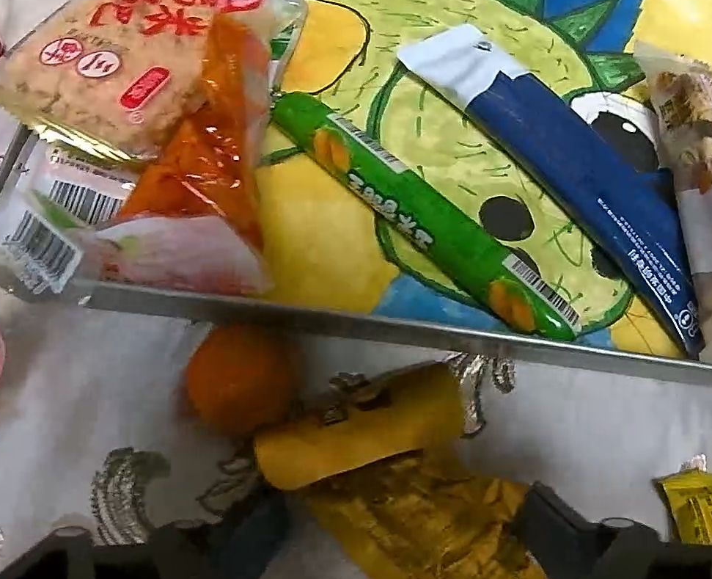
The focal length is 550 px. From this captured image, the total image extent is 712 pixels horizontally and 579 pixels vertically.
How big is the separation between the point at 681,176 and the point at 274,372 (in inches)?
6.65

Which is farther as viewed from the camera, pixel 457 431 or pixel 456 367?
pixel 456 367

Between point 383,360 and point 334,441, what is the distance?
4.4cm

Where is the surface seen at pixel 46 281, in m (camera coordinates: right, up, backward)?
(-0.093, 0.006, -0.145)

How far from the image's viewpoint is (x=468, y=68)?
205 millimetres

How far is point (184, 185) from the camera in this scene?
15.8 cm

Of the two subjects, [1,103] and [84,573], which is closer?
[84,573]

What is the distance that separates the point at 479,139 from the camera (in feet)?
0.670

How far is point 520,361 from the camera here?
0.566 ft

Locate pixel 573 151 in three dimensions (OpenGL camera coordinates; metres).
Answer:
(0.080, 0.054, -0.190)

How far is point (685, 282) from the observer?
17.6 centimetres

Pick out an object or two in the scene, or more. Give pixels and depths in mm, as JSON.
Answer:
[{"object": "orange fruit", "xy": [239, 378], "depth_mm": 149}, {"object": "green stick", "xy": [437, 213], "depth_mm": 172}, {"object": "yellow roll", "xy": [356, 440], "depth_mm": 136}, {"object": "grey tray", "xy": [327, 319], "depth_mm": 150}, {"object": "blue bar", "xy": [591, 176], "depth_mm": 186}, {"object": "orange packet", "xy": [217, 139], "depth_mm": 166}]

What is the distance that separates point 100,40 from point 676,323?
23.0 cm

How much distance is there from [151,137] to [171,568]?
0.131 m

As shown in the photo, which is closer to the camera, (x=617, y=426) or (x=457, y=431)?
(x=457, y=431)

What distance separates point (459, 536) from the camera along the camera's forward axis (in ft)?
0.439

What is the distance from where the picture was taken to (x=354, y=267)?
18.4 cm

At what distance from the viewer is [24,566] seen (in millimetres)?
70
